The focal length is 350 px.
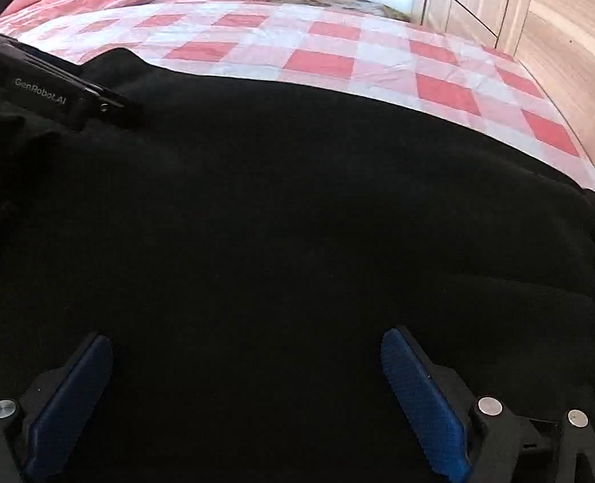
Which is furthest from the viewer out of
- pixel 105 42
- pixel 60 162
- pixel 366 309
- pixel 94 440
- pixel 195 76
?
pixel 105 42

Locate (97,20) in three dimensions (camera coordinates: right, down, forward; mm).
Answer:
(-299, -352, 404)

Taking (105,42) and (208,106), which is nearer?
(208,106)

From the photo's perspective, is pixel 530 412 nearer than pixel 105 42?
Yes

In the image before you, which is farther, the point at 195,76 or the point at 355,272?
the point at 195,76

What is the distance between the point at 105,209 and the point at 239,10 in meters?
0.380

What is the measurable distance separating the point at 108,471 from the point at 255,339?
7.0 cm

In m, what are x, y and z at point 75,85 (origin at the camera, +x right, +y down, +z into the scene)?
(-0.105, -0.077, 0.133)

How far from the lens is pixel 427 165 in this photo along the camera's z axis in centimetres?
16.7

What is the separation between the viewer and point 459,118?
0.794ft

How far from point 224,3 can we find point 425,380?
517mm

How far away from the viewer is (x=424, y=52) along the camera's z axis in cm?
33.3

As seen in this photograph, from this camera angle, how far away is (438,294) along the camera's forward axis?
133 millimetres

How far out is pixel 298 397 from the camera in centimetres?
10.6

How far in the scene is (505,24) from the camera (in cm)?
43.3

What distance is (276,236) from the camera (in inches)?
5.57

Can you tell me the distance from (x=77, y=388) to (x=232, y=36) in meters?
0.351

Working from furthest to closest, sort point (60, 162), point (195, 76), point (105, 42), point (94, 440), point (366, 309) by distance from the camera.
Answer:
point (105, 42) > point (195, 76) > point (60, 162) > point (366, 309) > point (94, 440)

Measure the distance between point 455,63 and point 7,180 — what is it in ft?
1.359

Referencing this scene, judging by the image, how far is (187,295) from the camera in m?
0.124

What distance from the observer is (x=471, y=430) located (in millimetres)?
67

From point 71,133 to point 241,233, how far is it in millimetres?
126

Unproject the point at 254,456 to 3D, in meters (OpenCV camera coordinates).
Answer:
(-0.011, 0.067, 0.094)
